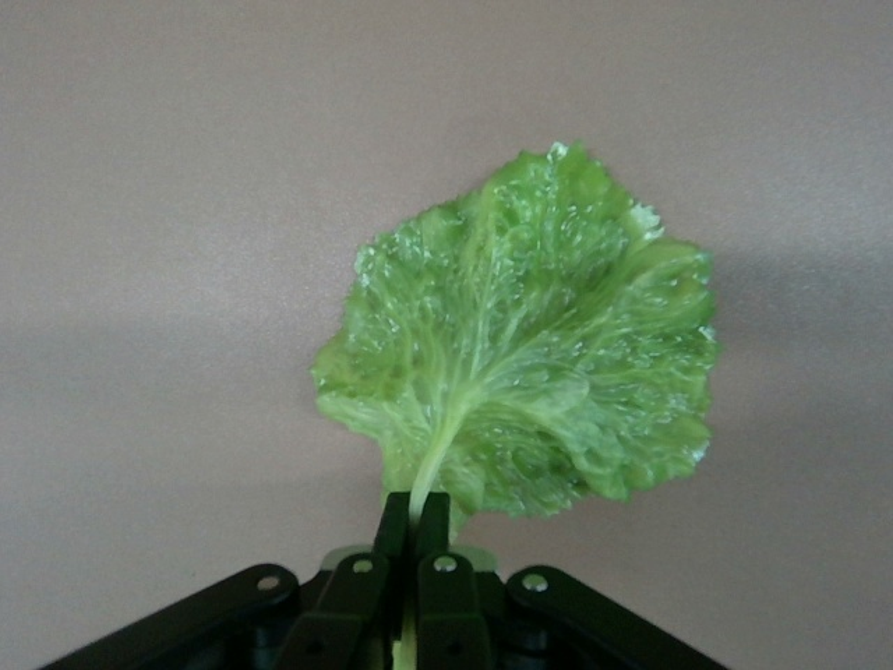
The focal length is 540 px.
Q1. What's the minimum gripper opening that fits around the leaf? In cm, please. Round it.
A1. It measures about 13cm.

